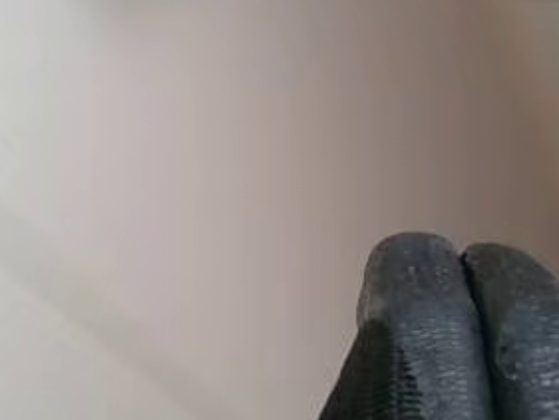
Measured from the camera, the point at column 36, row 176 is 39.8 centimeters away.
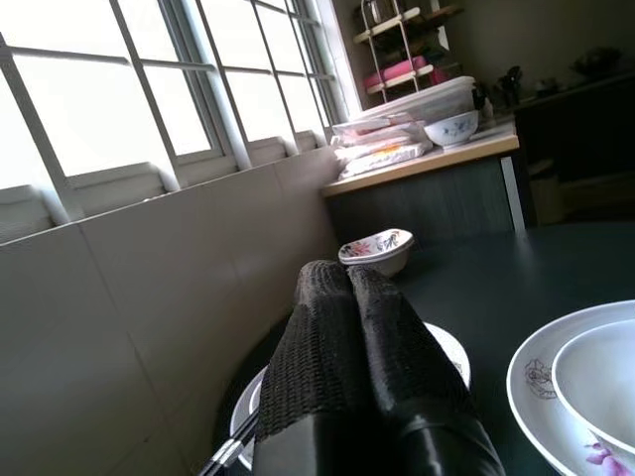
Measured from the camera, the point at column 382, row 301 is 7.5 centimeters away.
